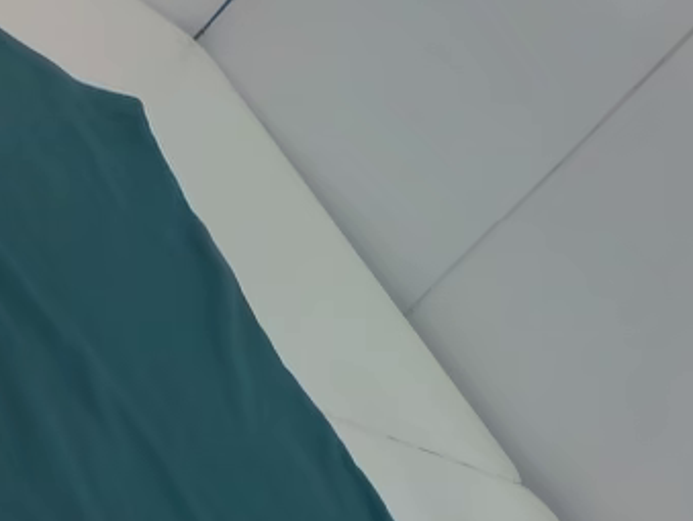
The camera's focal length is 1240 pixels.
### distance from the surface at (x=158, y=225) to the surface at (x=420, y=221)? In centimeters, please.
39.0

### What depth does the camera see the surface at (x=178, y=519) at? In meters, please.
0.454

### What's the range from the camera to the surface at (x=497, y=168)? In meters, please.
1.008

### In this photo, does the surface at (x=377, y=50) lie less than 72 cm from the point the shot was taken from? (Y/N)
N

